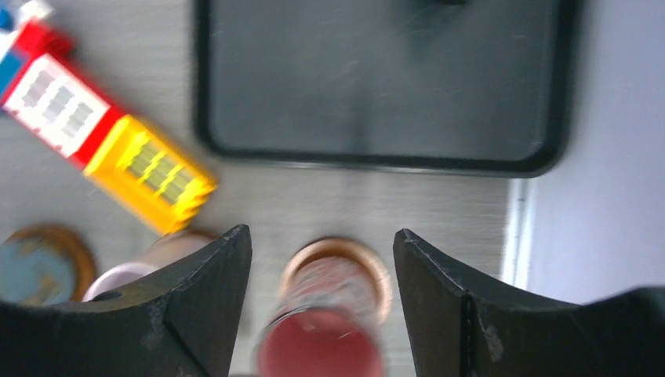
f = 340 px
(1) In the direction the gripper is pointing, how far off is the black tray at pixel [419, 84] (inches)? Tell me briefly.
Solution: Around 7.8 in to go.
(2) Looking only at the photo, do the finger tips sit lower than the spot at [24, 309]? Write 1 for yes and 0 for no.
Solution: 0.
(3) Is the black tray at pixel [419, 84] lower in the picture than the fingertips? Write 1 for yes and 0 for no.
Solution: 0.
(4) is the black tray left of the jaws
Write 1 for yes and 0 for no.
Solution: 0
